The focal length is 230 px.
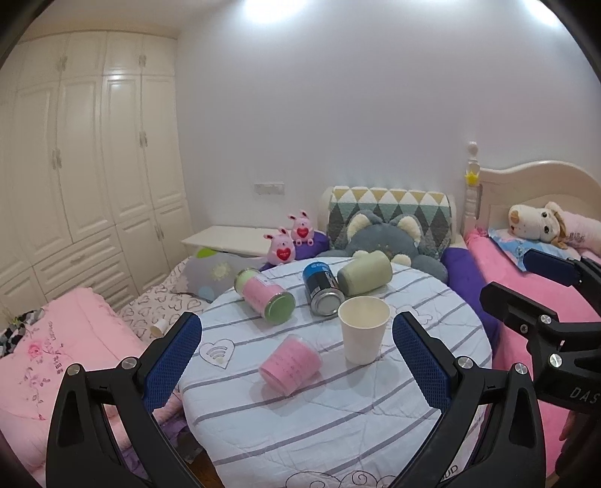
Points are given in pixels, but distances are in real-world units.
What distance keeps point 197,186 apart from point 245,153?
0.626 metres

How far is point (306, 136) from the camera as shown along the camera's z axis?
1.318 metres

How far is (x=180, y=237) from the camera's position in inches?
78.80

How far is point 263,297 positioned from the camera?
15.61 inches

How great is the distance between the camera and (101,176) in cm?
121.1

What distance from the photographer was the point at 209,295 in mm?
1208

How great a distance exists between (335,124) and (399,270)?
3.375ft

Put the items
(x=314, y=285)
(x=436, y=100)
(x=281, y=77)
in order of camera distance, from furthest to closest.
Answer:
1. (x=281, y=77)
2. (x=436, y=100)
3. (x=314, y=285)

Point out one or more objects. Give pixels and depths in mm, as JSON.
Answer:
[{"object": "pink cup", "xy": [289, 363], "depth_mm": 262}, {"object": "pink-and-green jar", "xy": [265, 297], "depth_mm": 395}, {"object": "white paper cup", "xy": [363, 329], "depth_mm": 265}, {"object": "pale green cup", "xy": [364, 277], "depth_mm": 454}, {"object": "blue can", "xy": [322, 295], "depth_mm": 404}, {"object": "striped quilted cover", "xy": [337, 413], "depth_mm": 231}]

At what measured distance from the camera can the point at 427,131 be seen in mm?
990

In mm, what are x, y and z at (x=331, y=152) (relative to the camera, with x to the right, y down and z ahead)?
(216, -566, 1295)

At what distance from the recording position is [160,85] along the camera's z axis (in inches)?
56.71

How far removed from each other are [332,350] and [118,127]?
79.35 inches

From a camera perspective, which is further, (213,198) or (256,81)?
(213,198)

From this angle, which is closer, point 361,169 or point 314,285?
point 314,285

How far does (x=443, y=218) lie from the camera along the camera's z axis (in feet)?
3.196

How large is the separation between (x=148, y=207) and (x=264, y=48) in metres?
1.543

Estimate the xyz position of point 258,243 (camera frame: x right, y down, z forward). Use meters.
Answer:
(-0.235, -0.021, 1.470)
